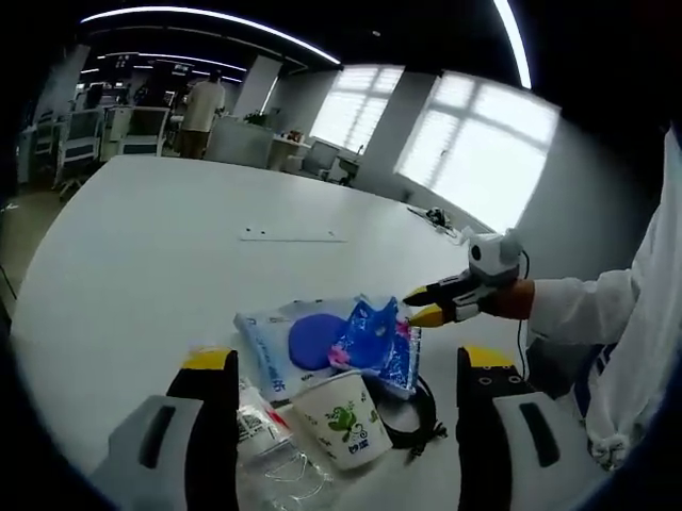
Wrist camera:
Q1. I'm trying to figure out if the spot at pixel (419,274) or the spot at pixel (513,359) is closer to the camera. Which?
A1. It looks like the spot at pixel (513,359) is nearer.

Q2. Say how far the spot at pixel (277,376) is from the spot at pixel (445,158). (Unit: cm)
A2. Somewhere around 284.4 cm.

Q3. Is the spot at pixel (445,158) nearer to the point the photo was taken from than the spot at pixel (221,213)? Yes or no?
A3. no

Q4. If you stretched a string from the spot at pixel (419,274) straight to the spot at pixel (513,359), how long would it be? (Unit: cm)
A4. Around 36.2 cm, point to point.

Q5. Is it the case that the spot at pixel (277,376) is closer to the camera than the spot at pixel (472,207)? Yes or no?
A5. yes

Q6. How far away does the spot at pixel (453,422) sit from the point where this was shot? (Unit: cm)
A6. Approximately 21.7 cm.

